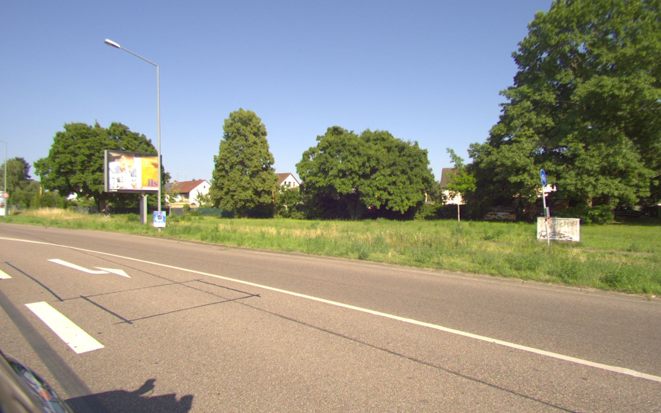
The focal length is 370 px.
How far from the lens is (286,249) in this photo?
12638mm

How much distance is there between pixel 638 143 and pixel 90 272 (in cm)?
3828

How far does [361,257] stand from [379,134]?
3091 cm

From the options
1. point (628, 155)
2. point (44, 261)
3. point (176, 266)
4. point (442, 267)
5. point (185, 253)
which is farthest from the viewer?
point (628, 155)

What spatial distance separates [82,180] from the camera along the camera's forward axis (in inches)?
2105

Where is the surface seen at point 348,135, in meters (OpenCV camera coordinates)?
(1.96, -7.63, 40.80)

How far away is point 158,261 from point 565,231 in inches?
590

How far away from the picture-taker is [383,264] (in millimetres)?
9785

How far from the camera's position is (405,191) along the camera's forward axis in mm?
37528

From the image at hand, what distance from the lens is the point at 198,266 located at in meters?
9.86

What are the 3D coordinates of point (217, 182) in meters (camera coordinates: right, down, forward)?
(-15.29, -3.12, 49.61)

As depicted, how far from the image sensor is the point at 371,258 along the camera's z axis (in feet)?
34.4

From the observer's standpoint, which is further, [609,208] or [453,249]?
[609,208]

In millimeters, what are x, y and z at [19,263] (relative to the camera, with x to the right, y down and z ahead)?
(-8662, 1536, 10280)

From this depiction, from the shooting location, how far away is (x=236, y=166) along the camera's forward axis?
162 feet

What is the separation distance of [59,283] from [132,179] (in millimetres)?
21077

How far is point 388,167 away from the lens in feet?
126

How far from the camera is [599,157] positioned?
27749 millimetres

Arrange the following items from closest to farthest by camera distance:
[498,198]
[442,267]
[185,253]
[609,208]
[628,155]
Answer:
[442,267] < [185,253] < [628,155] < [609,208] < [498,198]

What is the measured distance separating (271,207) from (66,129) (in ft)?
118

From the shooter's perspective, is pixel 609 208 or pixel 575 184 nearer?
pixel 575 184

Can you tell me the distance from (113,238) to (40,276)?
12661mm
